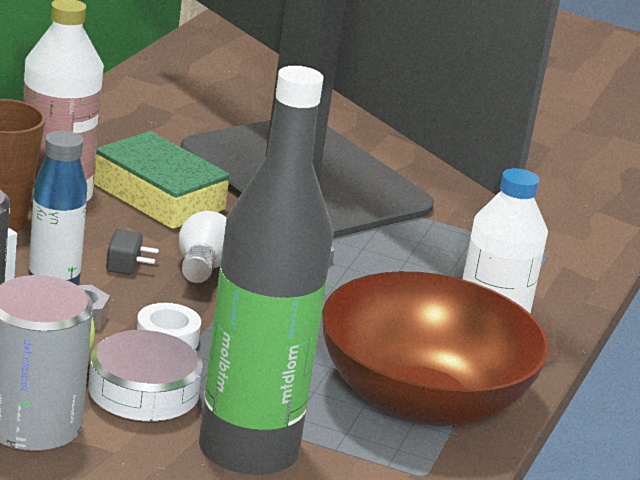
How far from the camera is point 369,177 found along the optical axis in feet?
5.848

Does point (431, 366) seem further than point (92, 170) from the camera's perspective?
No

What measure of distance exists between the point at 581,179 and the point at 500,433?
0.502 m

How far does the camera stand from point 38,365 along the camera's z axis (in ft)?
4.229

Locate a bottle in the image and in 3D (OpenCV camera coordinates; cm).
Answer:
(59, 209), at (-21.1, -2.5, 148.8)

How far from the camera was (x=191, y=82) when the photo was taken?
1.955 metres

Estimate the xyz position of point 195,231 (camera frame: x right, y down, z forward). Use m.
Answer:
(-0.107, -0.007, 1.572)

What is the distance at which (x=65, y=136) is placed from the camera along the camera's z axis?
58.51 inches

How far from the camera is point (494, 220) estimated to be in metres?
1.500

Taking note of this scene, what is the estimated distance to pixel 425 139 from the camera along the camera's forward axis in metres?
1.620

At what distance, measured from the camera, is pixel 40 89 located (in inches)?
63.57

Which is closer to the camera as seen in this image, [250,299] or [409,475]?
[250,299]

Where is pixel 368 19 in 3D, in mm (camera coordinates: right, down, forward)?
(44, -198, 1652)

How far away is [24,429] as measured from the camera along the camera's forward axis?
131.4 cm

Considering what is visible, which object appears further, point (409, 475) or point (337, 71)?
point (337, 71)

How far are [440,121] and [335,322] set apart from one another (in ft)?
0.767

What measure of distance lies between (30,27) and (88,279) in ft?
2.222

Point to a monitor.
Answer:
(406,80)

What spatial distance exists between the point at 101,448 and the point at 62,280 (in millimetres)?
127
